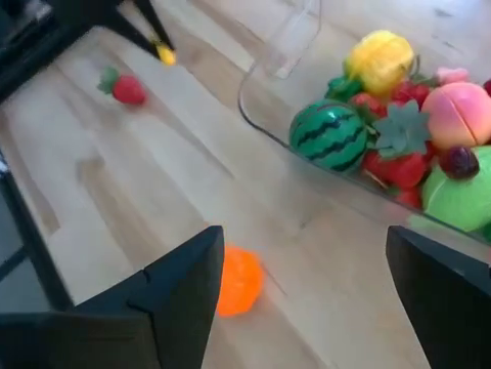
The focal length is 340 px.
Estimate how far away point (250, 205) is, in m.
0.300
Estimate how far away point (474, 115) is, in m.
0.236
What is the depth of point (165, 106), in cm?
37.4
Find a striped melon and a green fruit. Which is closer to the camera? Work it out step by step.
Striped melon: at (330, 134), depth ≈ 24.0 cm
Green fruit: at (474, 185), depth ≈ 21.1 cm
Depths: 21.1 < 24.0
Answer: green fruit
